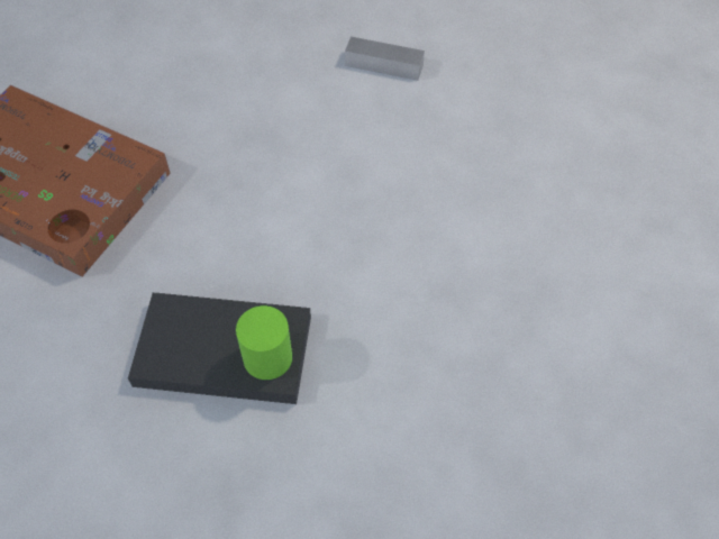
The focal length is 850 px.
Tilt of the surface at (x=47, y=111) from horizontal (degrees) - 0 degrees
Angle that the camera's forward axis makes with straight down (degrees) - 33 degrees
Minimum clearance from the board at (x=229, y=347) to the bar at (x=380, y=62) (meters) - 0.246 meters
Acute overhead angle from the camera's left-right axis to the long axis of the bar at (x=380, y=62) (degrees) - 16 degrees
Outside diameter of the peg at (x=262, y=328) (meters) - 0.032 meters
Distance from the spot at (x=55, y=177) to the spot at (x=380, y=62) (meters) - 0.280 meters
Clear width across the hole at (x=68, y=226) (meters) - 0.030 meters
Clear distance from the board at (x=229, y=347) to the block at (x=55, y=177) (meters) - 0.059 meters
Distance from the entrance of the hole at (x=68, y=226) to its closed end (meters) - 0.014 meters
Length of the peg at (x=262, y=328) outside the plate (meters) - 0.040 meters
